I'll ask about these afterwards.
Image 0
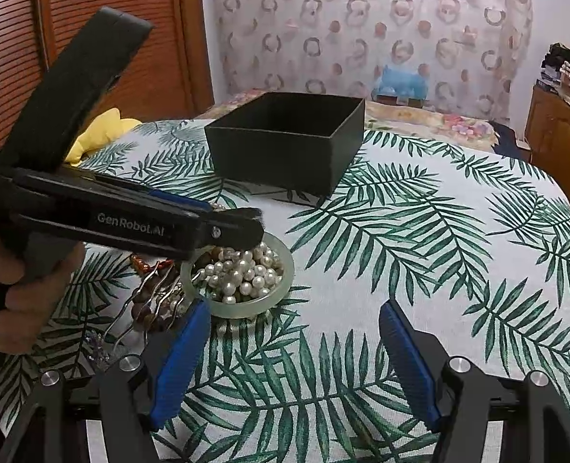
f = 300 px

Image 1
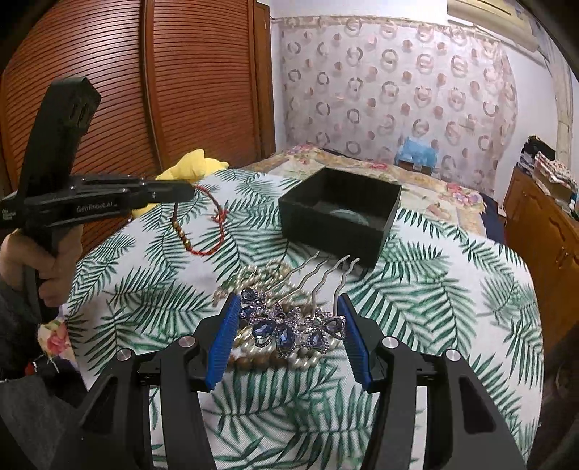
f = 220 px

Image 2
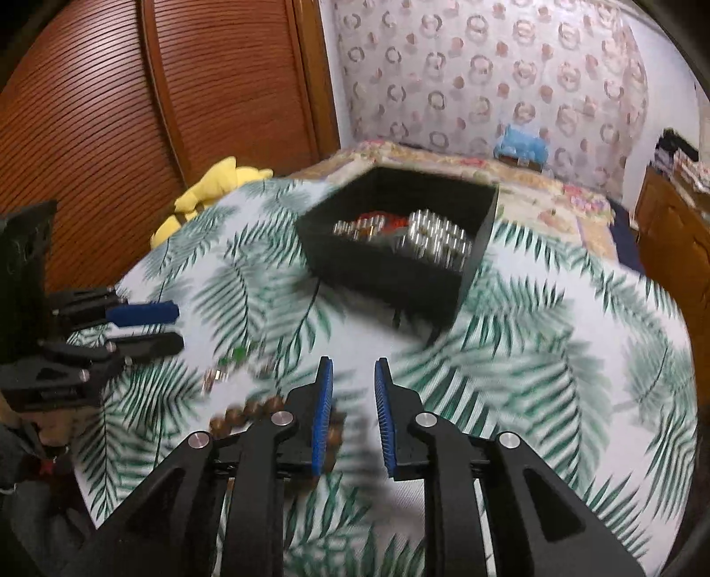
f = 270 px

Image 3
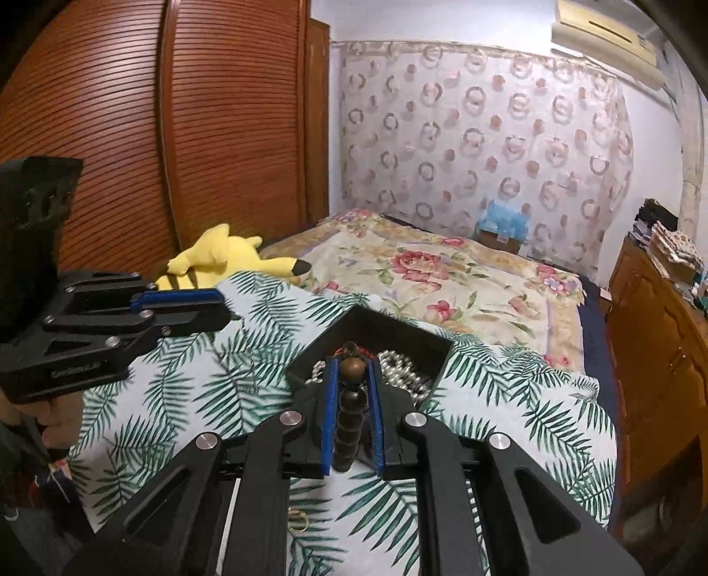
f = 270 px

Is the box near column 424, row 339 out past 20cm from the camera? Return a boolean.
True
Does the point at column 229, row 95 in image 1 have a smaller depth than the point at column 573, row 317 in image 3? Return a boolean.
False
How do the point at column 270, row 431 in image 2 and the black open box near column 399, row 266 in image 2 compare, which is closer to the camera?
point at column 270, row 431 in image 2
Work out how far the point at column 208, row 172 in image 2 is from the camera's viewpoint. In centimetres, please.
62.3
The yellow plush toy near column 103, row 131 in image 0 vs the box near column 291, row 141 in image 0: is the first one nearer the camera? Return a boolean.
False
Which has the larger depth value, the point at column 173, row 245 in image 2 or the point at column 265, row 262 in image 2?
point at column 173, row 245 in image 2
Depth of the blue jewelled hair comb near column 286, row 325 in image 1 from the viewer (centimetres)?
10.5
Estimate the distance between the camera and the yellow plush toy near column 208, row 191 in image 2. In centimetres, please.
61.6
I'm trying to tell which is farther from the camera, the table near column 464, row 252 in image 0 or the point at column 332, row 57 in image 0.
point at column 332, row 57 in image 0
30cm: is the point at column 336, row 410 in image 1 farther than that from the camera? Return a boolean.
False
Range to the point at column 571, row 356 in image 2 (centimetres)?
14.5
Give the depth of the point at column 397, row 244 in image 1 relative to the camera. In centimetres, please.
27.2
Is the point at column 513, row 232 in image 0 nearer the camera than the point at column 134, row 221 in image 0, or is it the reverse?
point at column 134, row 221 in image 0
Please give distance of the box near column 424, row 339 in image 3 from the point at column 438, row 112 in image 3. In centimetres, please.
195.7
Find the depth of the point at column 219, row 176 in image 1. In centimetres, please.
49.1
